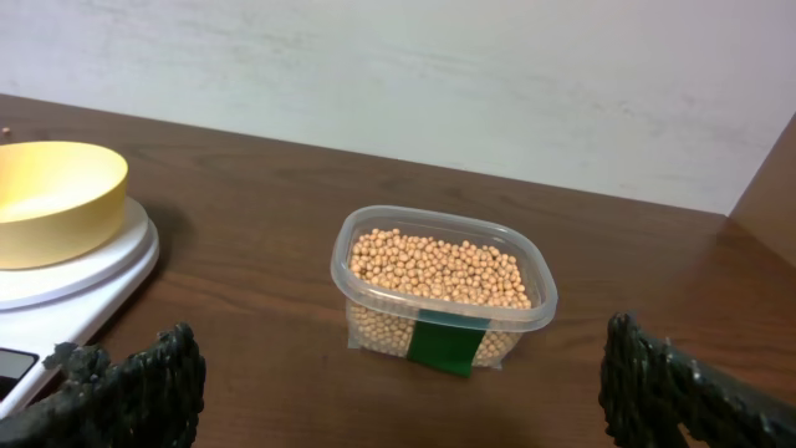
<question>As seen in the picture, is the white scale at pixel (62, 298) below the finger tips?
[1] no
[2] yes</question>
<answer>[1] no</answer>
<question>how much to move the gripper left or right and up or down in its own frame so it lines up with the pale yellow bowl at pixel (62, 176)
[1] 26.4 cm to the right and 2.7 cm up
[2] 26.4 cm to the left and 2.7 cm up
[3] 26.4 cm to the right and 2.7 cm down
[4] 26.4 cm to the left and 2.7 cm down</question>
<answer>[4] 26.4 cm to the left and 2.7 cm down</answer>
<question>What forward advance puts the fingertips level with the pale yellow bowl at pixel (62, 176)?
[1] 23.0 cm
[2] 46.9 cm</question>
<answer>[1] 23.0 cm</answer>
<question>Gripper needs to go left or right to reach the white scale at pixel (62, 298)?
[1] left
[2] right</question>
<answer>[1] left</answer>
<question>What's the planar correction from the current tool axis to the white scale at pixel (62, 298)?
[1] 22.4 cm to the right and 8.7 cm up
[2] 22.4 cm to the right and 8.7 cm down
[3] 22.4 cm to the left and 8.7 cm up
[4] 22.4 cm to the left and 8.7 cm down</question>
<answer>[4] 22.4 cm to the left and 8.7 cm down</answer>
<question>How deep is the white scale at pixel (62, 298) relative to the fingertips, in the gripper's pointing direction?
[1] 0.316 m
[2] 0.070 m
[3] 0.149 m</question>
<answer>[3] 0.149 m</answer>
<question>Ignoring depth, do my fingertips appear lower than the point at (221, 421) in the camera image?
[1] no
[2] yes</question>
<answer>[1] no</answer>
